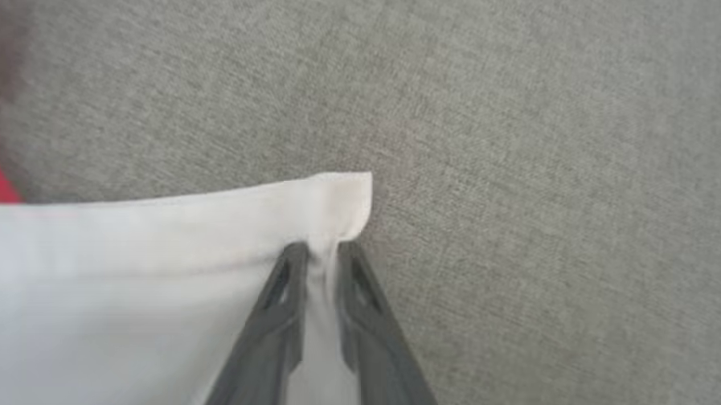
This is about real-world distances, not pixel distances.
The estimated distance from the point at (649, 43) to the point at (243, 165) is 13.6cm.
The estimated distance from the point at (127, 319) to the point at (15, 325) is 2.2cm.
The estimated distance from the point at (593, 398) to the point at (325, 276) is 8.1cm.
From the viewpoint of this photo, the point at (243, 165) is 9.6cm away.
